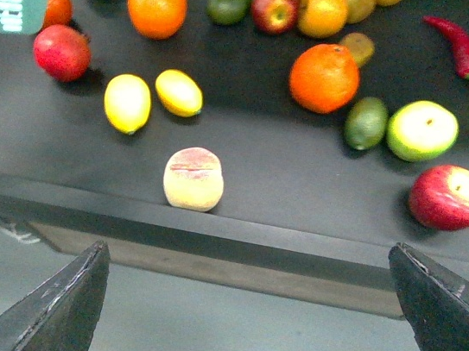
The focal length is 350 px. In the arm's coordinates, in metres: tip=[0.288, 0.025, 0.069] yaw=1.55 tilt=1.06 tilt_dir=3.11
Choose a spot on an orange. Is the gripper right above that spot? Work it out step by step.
Orange: at (325, 78)
Spot straight below the gripper: (214, 346)
Gap right in the image ≈ 0.143 m
Gap up in the image ≈ 0.324 m
Image right, in the arm's axes = (cos(yaw), sin(yaw)) = (cos(1.55), sin(1.55)) = (0.021, 1.000)
Image up, in the arm's axes = (-sin(yaw), cos(yaw)) = (-1.000, 0.021)
Move = gap right * image right + gap up * image up = 0.143 * (0.021, 1.000) + 0.324 * (-1.000, 0.021) = (-0.321, 0.150) m
New position = tip + move = (0.288, 0.025) + (-0.321, 0.150) = (-0.033, 0.175) m
Length of the move = sqrt((-0.321)^2 + 0.150^2) = 0.354 m
Lined up (within 0.02 m)? 0.354 >= 0.02, so no
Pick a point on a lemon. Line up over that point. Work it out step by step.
Lemon: at (127, 99)
Spot straight below the gripper: (214, 346)
Gap right in the image ≈ -0.125 m
Gap up in the image ≈ 0.295 m
Image right, in the arm's axes = (cos(yaw), sin(yaw)) = (cos(1.55), sin(1.55)) = (0.021, 1.000)
Image up, in the arm's axes = (-sin(yaw), cos(yaw)) = (-1.000, 0.021)
Move = gap right * image right + gap up * image up = -0.125 * (0.021, 1.000) + 0.295 * (-1.000, 0.021) = (-0.298, -0.119) m
New position = tip + move = (0.288, 0.025) + (-0.298, -0.119) = (-0.010, -0.094) m
Length of the move = sqrt((-0.298)^2 + (-0.119)^2) = 0.321 m
Lined up already (within 0.02 m)? 0.321 >= 0.02, so no
